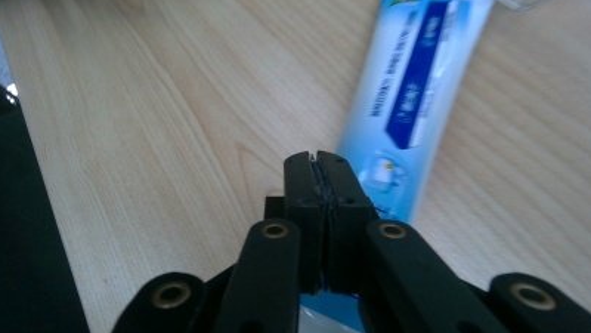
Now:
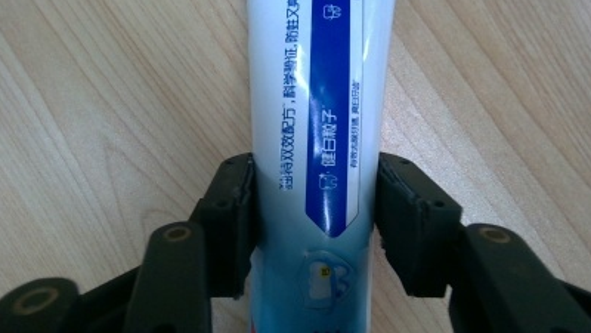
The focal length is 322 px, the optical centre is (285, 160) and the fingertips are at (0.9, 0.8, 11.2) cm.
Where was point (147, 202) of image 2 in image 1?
[268, 183]
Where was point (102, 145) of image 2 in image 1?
[237, 148]
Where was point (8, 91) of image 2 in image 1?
[176, 119]
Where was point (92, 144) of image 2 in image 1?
[230, 148]
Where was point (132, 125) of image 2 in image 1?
[260, 134]
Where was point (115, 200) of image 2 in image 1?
[245, 184]
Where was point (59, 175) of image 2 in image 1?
[204, 170]
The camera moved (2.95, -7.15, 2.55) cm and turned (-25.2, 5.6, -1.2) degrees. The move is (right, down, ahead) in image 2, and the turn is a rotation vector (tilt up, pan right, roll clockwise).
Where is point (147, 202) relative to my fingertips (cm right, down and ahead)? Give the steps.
In image 1: (268, 183)
Lens distortion: small
Without the rotation = (268, 183) rotated by (25.2, -5.6, 1.2) degrees = (234, 34)
Disparity in y = 34 - 202 = -168 px
Pixels from centre = 34 - 160 = -126 px
Depth = (focal length * move down - pixels from centre * move ahead) / disparity = (322 * (-7.15) - (-126) * 2.55) / (-168) = (-2302.3 - (-321.3)) / (-168) = -1981 / (-168) = 11.8 cm
Right of the camera = (x - centre x) * depth / focal length = (147 - 285) * 11.8 / 322 = -5.1 cm
Down from the camera = (y - centre y) * depth / focal length = (202 - 160) * 11.8 / 322 = 1.5 cm
Offset = (right, down, depth) - fingertips = (-5.1, 1.5, 11.8) - (0.9, 0.8, 11.2) = (-6.0, 0.7, 0.6) cm
Is that point where the fingertips would close? no
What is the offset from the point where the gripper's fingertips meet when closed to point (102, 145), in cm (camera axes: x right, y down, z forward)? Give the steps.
In image 1: (237, 148)
Lens distortion: small
Without the rotation = (237, 148) rotated by (25.2, -5.6, 1.2) degrees = (197, -10)
Disparity in y = -10 - 145 = -155 px
Pixels from centre = -10 - 160 = -170 px
Depth = (focal length * move down - pixels from centre * move ahead) / disparity = (322 * (-7.15) - (-170) * 2.55) / (-155) = (-2302.3 - (-433.5)) / (-155) = -1868.8 / (-155) = 12.1 cm
Right of the camera = (x - centre x) * depth / focal length = (102 - 285) * 12.1 / 322 = -6.9 cm
Down from the camera = (y - centre y) * depth / focal length = (145 - 160) * 12.1 / 322 = -0.6 cm
Offset = (right, down, depth) - fingertips = (-6.9, -0.6, 12.1) - (0.9, 0.8, 11.2) = (-7.8, -1.4, 0.9) cm
Is that point where the fingertips would close? no
